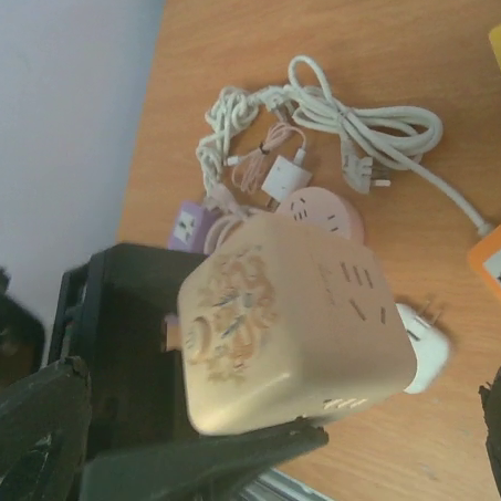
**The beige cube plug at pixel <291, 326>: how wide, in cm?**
That'd be about 7.5 cm.

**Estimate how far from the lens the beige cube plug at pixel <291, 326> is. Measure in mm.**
The depth is 115 mm.

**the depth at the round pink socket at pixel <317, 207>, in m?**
It's 0.424 m away.

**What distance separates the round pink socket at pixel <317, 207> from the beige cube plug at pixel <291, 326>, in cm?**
I'd say 31.4 cm.

